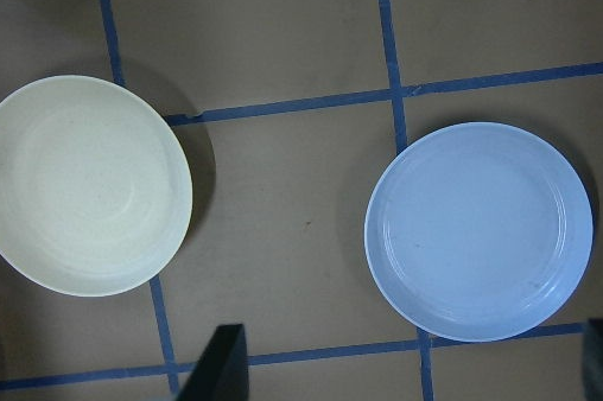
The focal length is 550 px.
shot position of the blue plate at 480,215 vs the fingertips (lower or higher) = higher
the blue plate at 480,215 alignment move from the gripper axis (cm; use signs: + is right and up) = (9, -5)
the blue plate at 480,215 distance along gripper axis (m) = 0.34
